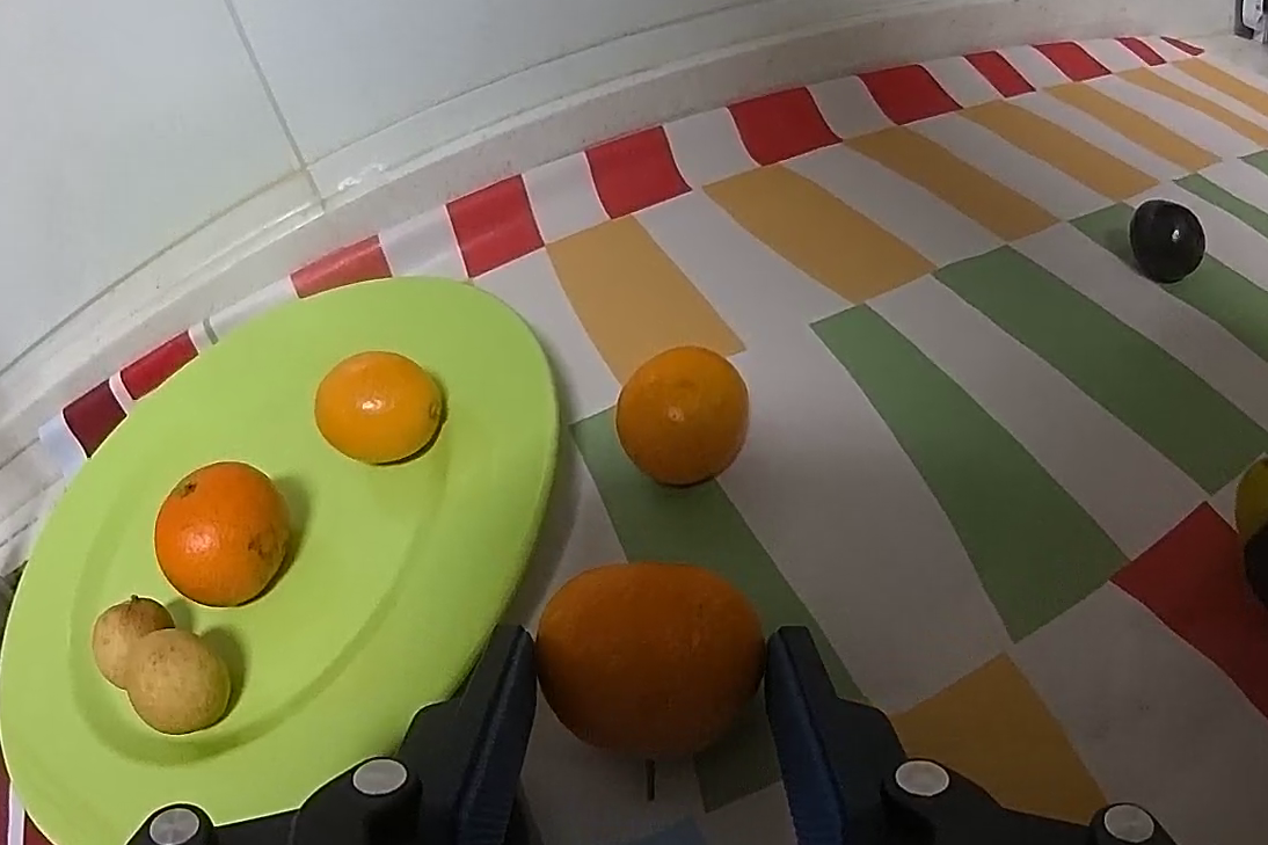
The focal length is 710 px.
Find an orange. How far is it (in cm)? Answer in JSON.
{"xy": [679, 416], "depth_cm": 16.1}
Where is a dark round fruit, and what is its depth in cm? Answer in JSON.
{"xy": [1163, 233], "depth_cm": 17.7}
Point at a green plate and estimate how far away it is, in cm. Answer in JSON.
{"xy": [409, 558], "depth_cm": 16.9}
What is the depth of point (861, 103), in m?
0.30
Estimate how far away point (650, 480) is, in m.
0.18
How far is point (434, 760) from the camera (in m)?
0.08
